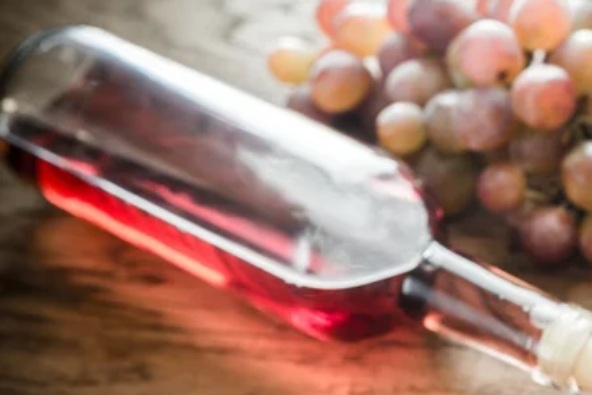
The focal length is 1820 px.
Query: The bunch of grapes at (518, 86) closer than 1000 millimeters to the lens?
Result: yes
Query: Point (550, 263) closer than 1100 millimeters to the lens?
Result: yes
Query: Point (36, 154) closer than 300 millimeters to the lens?
Result: no
Query: The grape at (440, 16) closer than 270 millimeters to the lens?
Result: no
Query: Point (135, 127) closer than 1000 millimeters to the lens?
Result: yes
Query: Point (83, 172) closer than 1000 millimeters to the lens?
Result: yes
